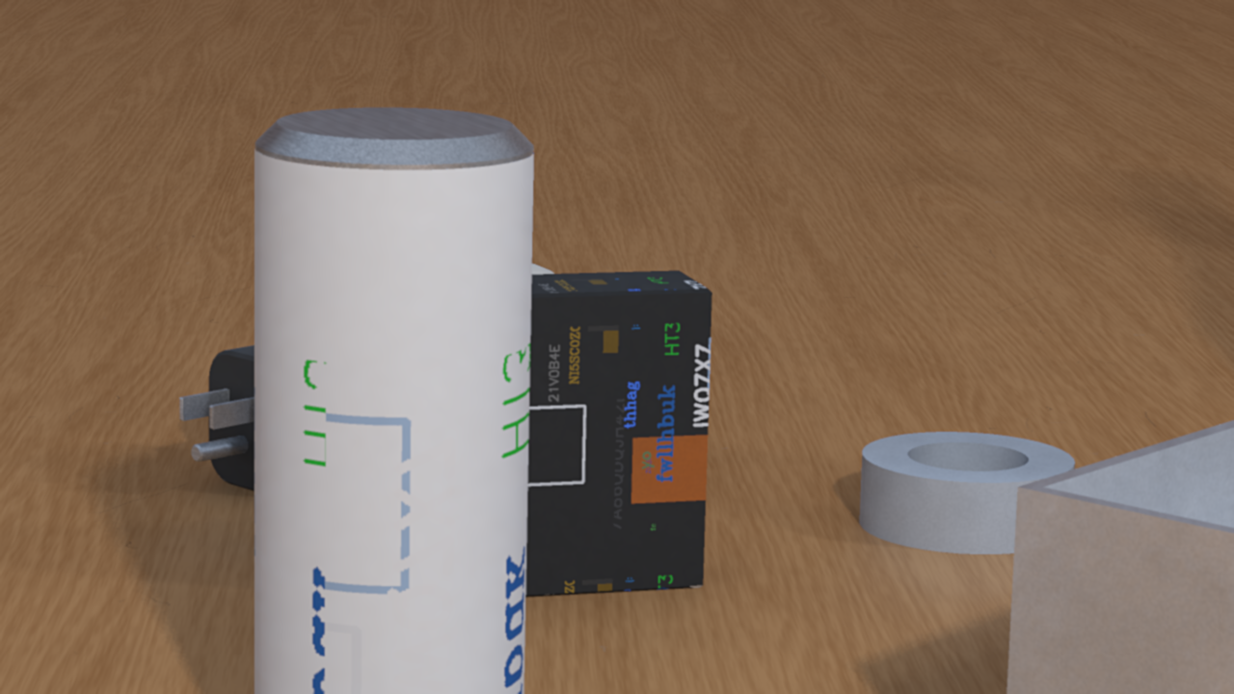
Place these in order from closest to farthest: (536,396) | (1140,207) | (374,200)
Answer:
1. (374,200)
2. (536,396)
3. (1140,207)

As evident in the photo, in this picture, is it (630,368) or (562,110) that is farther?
(562,110)

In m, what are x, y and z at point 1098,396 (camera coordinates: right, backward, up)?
(0.152, -0.998, -0.016)

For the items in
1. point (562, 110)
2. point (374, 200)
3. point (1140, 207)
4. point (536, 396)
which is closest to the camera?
point (374, 200)

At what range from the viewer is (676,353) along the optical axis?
29.93 inches

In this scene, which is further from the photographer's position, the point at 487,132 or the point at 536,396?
the point at 536,396

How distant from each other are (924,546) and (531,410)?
0.402 feet

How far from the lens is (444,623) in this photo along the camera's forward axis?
59.6cm

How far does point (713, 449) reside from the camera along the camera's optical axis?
3.007 ft

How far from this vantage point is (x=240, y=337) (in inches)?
41.56

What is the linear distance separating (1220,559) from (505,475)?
136 millimetres

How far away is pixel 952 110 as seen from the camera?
1676 mm

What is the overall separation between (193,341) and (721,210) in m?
0.348

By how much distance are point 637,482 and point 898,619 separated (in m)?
0.071

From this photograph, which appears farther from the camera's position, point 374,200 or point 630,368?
point 630,368

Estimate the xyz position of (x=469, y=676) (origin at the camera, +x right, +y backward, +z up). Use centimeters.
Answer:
(-2.8, -60.2, -6.3)

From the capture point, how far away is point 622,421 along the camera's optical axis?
760 mm

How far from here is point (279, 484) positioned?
1.961 ft

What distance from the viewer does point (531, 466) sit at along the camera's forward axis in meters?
0.756

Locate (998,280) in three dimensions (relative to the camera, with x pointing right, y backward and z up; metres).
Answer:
(0.144, -1.193, 0.025)

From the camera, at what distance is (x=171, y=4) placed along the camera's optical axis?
2119 millimetres

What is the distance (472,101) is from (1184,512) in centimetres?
106.9

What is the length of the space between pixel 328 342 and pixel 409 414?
20mm
